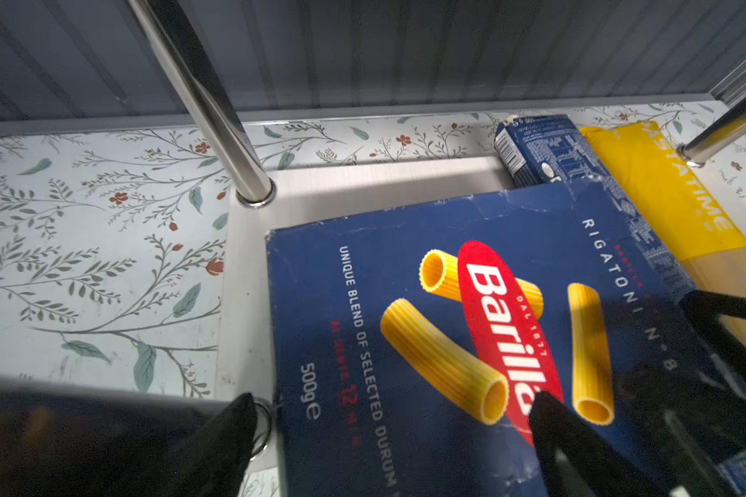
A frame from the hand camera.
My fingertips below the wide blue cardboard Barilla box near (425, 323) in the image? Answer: Yes.
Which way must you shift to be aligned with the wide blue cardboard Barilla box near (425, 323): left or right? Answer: I'm going with right.
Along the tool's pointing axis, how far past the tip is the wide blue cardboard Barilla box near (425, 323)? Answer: Roughly 1.1 inches ahead of the tips.
